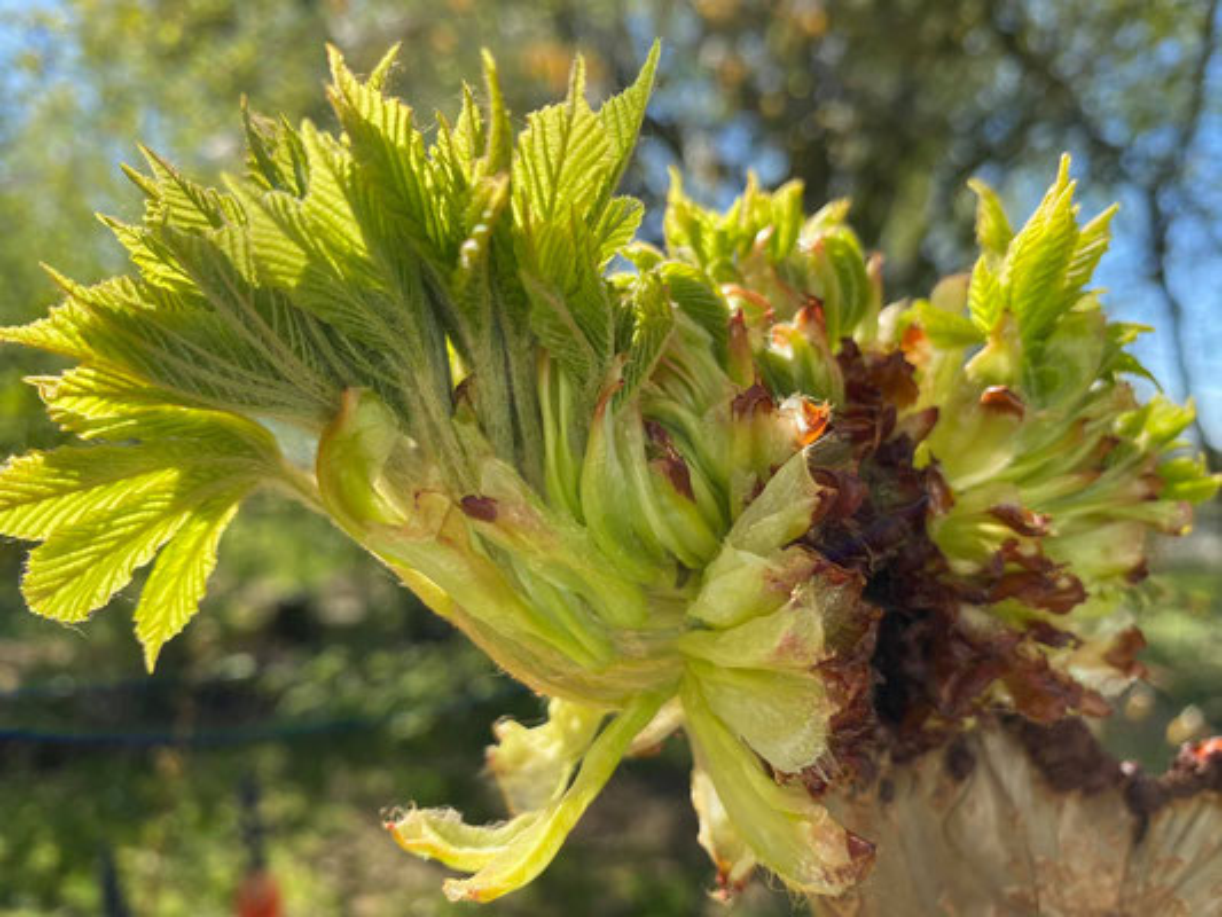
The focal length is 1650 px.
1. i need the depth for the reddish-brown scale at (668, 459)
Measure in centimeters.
Approximately 16.8 cm.
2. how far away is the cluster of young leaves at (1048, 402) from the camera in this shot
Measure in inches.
Approximately 7.5 in.
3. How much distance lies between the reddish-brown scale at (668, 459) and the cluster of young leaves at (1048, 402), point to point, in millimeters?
Approximately 50 mm.
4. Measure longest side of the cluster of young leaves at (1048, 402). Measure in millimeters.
Approximately 50 mm.
